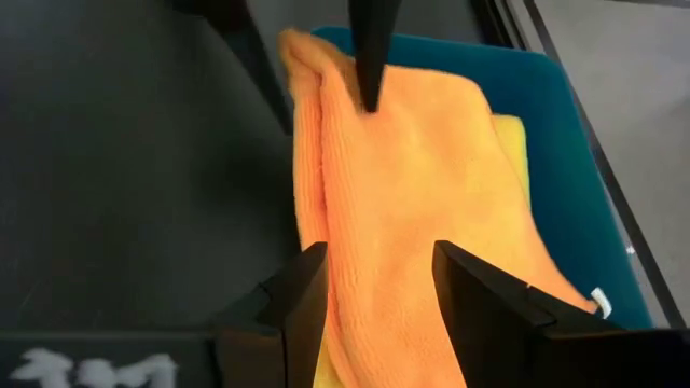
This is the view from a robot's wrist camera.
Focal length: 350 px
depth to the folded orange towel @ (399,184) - 17.1 cm
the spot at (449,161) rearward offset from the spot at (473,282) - 11.4 cm
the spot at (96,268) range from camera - 19.8 cm
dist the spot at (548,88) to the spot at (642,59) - 216.5 cm
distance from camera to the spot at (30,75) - 23.6 cm
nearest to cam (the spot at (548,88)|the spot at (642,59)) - the spot at (548,88)
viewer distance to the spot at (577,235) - 23.1 cm
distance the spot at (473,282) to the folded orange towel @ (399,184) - 9.7 cm
